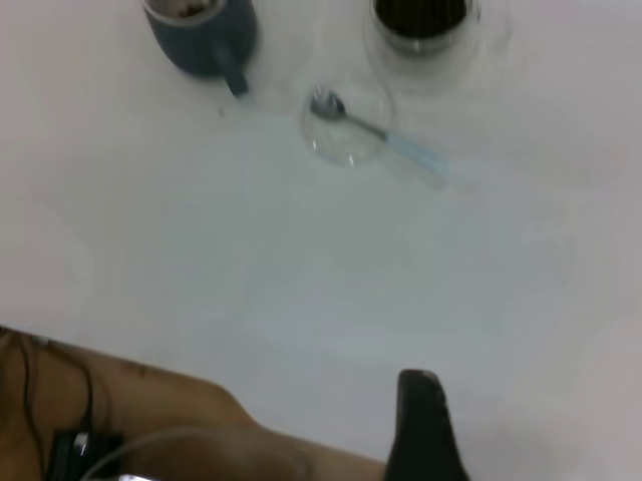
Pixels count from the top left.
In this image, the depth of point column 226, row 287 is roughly 21.2 inches.
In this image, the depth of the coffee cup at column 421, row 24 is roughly 19.7 inches.
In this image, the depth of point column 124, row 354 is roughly 21.0 inches.
